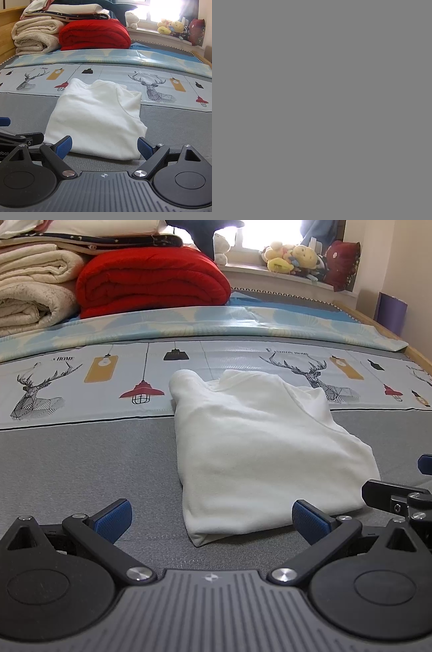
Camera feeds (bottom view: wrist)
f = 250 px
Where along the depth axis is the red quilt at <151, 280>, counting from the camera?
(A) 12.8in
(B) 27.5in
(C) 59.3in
B
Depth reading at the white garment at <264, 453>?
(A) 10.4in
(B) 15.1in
A
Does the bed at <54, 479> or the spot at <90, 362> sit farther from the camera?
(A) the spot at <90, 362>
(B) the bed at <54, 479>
A
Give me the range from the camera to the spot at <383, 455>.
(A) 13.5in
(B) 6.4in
A
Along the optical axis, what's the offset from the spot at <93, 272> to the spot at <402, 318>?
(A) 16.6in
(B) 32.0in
A
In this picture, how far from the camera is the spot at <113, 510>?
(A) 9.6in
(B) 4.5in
B
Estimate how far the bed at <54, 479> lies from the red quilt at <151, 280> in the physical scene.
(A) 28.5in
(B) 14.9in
A
